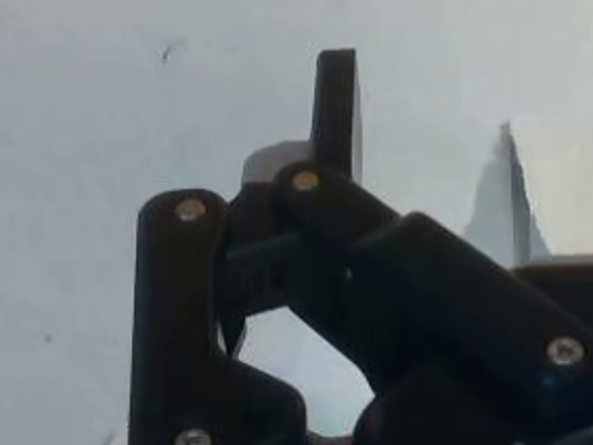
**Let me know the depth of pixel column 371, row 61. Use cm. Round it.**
approximately 57 centimetres

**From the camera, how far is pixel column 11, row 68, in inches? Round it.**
approximately 23 inches

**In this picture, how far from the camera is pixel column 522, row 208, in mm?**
approximately 615 millimetres

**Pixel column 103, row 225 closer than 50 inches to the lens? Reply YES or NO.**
YES

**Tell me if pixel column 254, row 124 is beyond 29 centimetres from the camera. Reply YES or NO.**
YES

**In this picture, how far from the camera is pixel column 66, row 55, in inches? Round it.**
approximately 23 inches

